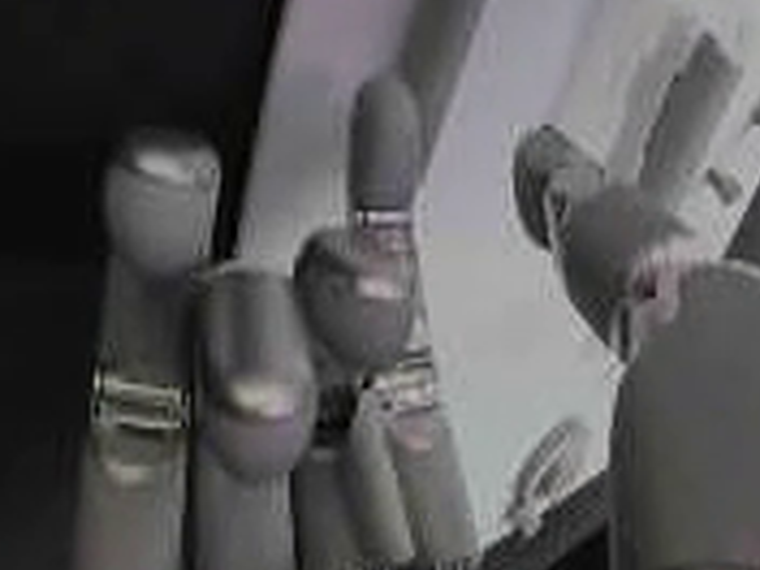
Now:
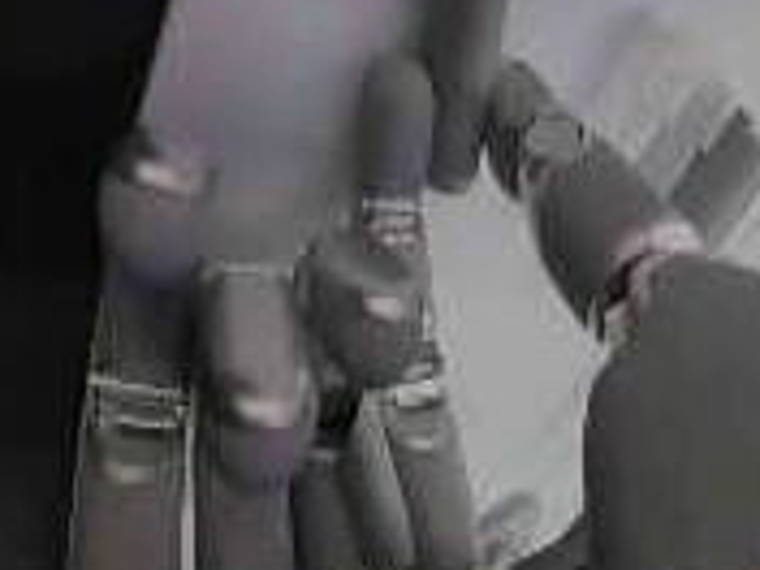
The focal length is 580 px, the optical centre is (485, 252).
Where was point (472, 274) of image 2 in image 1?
[507, 218]
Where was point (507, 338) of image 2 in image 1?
[540, 271]
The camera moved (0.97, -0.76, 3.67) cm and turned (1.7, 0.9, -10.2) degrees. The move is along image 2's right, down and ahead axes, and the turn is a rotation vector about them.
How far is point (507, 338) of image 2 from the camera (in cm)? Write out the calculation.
In image 1: (540, 271)
Lens distortion: too large to triangulate
Estimated depth ≈ 21.1 cm
